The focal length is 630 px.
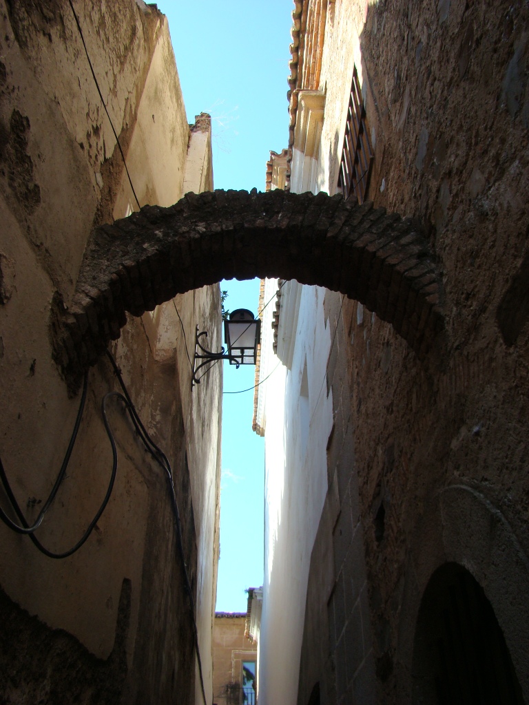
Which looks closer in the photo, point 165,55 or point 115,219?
point 115,219

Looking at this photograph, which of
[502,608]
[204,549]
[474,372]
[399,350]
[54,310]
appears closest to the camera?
[502,608]

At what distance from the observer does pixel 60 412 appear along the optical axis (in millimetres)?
2484

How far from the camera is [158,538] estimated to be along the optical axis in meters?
4.23

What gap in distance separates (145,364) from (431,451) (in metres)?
2.26

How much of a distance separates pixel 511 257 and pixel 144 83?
10.6 feet

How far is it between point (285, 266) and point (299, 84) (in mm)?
6373

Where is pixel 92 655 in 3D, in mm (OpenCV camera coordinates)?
(-764, 1346, 2814)

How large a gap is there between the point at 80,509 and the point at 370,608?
1619mm

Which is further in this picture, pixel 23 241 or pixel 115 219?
pixel 115 219

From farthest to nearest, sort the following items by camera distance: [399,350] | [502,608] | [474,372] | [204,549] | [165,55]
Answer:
[204,549]
[165,55]
[399,350]
[474,372]
[502,608]

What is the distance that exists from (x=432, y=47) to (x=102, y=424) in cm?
224

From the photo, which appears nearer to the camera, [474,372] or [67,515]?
[474,372]

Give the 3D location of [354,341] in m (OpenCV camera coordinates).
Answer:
(0.60, -0.08, 4.26)

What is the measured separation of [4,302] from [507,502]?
5.45 feet

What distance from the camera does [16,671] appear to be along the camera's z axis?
6.80 feet

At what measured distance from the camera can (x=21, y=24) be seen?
2.36 meters

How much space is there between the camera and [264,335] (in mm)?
13641

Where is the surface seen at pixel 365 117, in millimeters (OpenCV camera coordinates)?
(655, -1526, 4105)

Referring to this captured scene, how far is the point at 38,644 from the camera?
7.35 feet

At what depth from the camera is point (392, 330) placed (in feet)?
10.3

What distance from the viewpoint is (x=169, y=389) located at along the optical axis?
14.6 feet

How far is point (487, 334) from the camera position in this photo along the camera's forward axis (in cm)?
198
